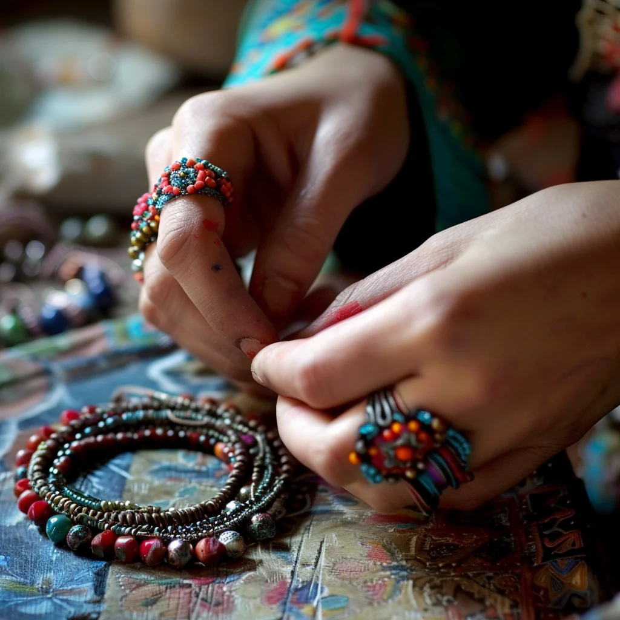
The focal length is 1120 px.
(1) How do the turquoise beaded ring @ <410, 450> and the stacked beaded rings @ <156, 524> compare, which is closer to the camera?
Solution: turquoise beaded ring
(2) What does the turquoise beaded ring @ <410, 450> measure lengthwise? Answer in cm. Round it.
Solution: 3
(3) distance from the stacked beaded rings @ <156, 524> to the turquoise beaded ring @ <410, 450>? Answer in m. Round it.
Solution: 0.08
